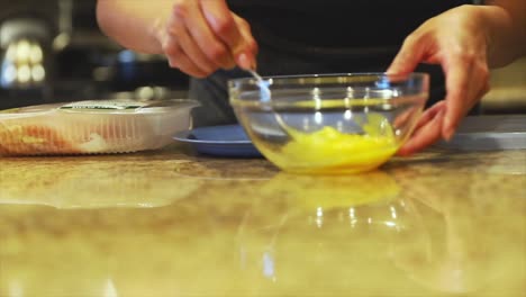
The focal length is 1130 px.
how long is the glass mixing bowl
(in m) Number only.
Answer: 0.19
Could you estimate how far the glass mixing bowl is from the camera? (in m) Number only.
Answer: 1.19
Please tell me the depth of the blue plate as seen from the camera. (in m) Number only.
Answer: 1.33
